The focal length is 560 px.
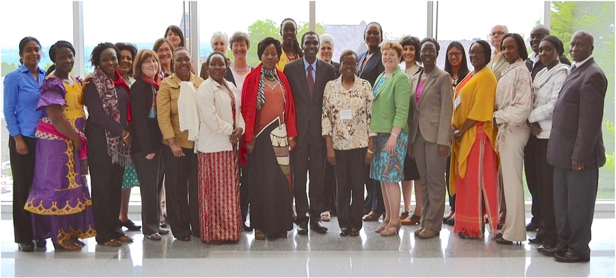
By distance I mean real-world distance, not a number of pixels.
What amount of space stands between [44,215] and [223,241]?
1482mm

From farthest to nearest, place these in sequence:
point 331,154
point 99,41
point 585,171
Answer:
point 99,41, point 331,154, point 585,171

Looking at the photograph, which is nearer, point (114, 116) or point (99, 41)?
point (114, 116)

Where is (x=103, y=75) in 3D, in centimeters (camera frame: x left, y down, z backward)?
(166, -51, -455)

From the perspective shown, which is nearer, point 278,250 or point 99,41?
point 278,250

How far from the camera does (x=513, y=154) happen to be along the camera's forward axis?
15.3ft

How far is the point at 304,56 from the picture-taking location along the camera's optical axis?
16.4 ft

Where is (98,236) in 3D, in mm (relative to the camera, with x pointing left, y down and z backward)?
(1772, 824, -4754)

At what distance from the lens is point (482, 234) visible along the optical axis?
16.1 feet

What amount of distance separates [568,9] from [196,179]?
4.61m

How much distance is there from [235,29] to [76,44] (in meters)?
1.81

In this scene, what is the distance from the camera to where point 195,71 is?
5.77 m

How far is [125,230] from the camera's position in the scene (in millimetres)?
5441

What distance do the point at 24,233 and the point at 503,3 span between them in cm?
549

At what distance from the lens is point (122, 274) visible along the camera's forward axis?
4031 mm

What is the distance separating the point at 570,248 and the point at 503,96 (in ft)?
4.30

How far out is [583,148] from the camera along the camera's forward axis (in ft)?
13.1

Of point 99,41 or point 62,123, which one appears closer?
point 62,123

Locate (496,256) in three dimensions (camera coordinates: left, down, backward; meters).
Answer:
(-1.49, 0.93, -4.46)

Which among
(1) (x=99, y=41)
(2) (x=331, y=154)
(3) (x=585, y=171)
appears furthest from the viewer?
(1) (x=99, y=41)

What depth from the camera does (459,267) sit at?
419 centimetres

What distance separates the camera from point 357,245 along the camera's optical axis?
4785 mm

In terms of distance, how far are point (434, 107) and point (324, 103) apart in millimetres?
943
